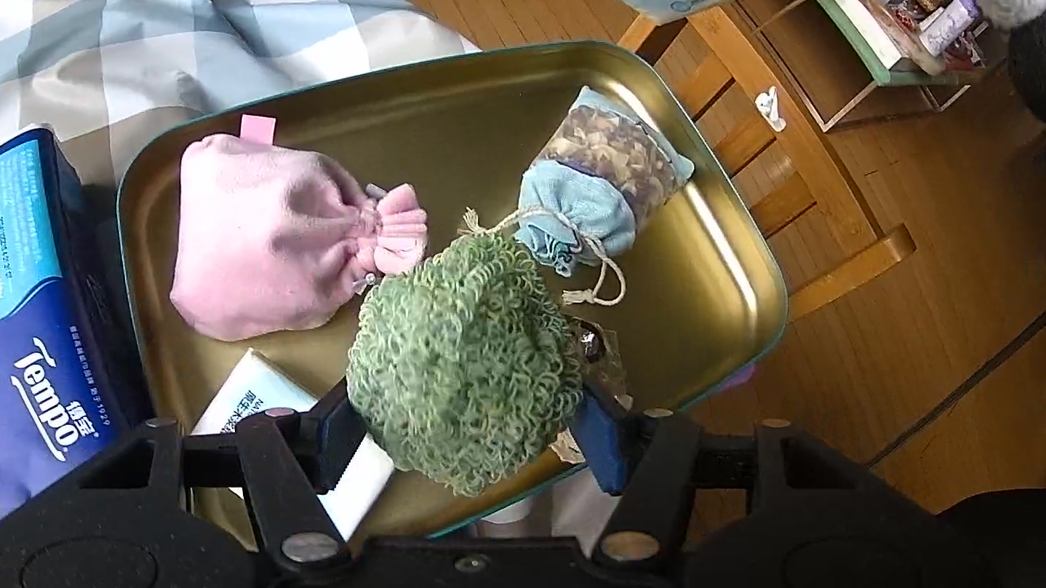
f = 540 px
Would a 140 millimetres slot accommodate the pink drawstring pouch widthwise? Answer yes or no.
yes
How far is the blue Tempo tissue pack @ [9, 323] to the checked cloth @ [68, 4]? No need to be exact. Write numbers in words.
two hundred fifty-nine millimetres
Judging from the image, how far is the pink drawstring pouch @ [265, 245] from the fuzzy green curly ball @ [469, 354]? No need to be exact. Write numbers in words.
one hundred sixteen millimetres
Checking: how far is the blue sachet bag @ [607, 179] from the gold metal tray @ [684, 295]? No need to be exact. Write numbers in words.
eighty-seven millimetres
